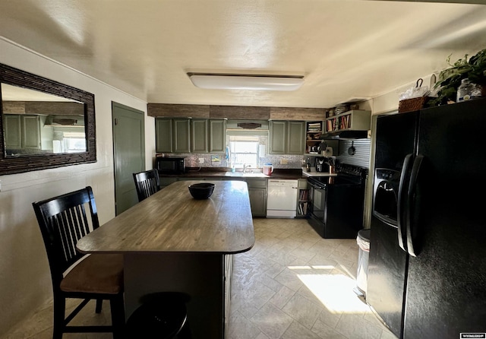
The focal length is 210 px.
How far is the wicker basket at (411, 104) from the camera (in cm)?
154.8
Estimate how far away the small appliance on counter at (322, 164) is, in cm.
437.9
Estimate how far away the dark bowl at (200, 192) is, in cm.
197.6
